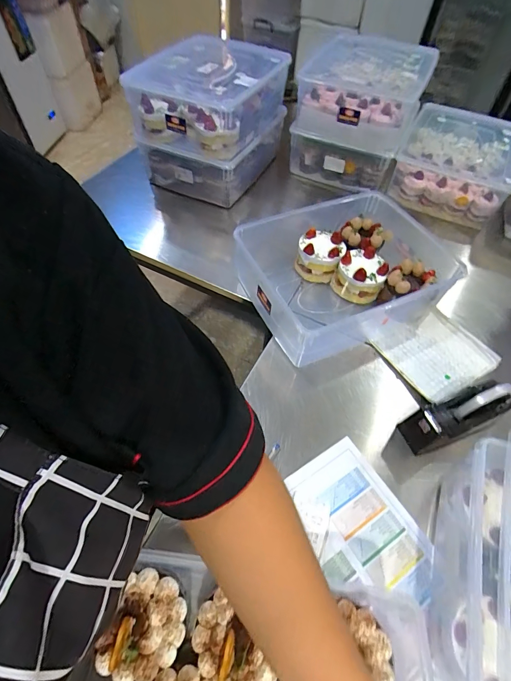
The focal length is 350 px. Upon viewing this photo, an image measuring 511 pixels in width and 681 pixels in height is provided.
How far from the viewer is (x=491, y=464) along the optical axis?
0.494 m

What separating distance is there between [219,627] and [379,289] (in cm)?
60.1

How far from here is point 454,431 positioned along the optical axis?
56.1 cm

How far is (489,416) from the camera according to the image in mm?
553

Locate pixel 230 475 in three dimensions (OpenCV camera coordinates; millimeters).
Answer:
(-20, 104, 274)

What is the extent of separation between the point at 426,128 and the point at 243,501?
1180 millimetres

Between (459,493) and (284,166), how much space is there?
93.7 cm

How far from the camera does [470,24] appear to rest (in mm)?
1699

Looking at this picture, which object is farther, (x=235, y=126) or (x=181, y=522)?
(x=235, y=126)

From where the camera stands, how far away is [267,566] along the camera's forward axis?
0.878 feet

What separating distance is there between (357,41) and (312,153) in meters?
0.309

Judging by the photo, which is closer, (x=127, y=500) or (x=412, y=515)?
(x=127, y=500)

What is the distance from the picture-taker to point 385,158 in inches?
34.25

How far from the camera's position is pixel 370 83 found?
2.613 feet

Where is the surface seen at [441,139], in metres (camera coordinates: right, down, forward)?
(0.563, -0.608, 1.059)

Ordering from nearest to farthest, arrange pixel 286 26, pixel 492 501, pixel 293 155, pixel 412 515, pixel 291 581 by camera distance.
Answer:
pixel 291 581 < pixel 492 501 < pixel 412 515 < pixel 293 155 < pixel 286 26

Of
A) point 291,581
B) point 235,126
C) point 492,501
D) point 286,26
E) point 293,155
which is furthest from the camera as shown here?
point 286,26

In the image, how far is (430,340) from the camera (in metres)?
0.696

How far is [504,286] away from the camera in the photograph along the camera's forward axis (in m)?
0.855

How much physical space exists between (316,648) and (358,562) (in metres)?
0.270

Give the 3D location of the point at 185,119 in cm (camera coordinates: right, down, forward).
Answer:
(-15.5, -49.1, 76.6)

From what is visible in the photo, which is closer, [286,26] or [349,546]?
[349,546]

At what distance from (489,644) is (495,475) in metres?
0.194
